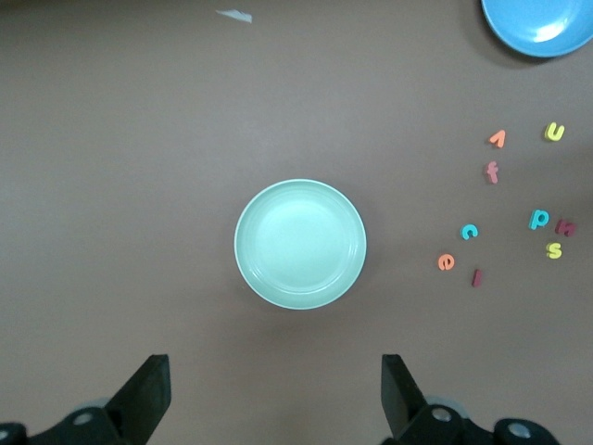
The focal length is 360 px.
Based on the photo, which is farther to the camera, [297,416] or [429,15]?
[297,416]

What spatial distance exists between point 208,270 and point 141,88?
0.292 meters

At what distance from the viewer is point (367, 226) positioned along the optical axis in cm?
56.2

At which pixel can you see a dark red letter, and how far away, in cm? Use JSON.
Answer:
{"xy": [565, 227], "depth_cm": 56.2}

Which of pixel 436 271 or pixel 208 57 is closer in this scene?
pixel 208 57

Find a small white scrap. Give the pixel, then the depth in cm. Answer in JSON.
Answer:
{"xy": [233, 15], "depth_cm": 52.6}

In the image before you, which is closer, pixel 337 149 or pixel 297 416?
pixel 337 149

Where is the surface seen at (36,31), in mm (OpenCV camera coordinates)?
(-385, -285, 523)

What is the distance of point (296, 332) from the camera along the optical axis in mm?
576

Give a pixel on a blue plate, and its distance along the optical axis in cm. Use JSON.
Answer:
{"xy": [533, 28], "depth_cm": 53.3}

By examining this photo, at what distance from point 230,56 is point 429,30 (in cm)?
30.1

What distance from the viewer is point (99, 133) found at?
1.768 ft

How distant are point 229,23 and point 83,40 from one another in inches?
8.50

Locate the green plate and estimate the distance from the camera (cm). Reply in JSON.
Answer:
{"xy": [301, 243], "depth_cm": 55.6}

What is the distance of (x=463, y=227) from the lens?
564 mm

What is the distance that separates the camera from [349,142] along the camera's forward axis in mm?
548

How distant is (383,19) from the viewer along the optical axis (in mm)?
531

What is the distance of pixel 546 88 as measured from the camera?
1.791ft

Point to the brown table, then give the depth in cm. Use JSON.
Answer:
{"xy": [121, 185], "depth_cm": 54.7}

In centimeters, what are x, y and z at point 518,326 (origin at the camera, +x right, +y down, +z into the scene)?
(35.9, 16.4, 58.4)

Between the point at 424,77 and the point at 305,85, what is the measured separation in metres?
0.182

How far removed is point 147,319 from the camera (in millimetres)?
569
